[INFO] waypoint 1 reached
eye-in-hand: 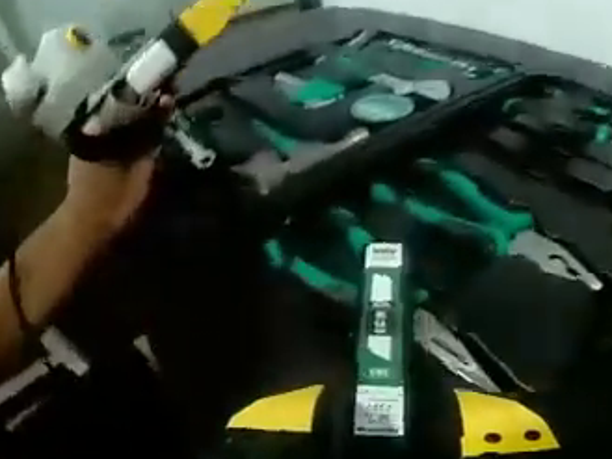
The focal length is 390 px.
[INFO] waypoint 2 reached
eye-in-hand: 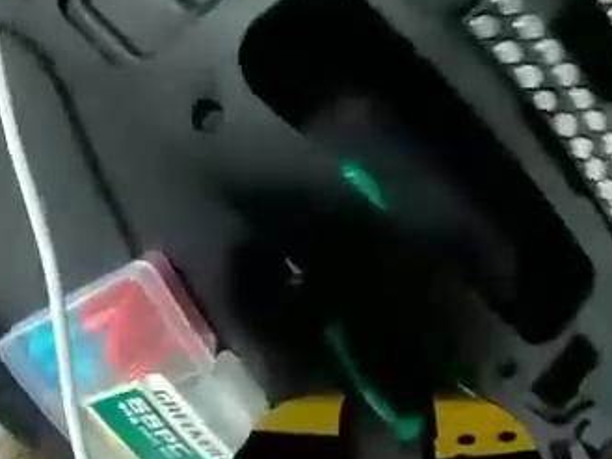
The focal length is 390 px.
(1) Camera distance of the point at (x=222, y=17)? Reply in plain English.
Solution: It's 0.073 m away.
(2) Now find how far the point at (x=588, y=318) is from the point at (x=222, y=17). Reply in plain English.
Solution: approx 0.127 m
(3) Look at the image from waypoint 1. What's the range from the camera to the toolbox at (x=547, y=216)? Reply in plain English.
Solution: It's 0.200 m away.
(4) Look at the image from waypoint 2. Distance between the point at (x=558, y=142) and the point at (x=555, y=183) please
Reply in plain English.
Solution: Close to 0.011 m.
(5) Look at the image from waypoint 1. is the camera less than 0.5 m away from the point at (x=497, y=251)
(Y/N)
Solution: Y
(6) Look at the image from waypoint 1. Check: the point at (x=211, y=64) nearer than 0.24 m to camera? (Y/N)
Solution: N
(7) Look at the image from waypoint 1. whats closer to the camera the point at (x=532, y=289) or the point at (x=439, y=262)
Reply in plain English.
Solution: That's the point at (x=532, y=289).
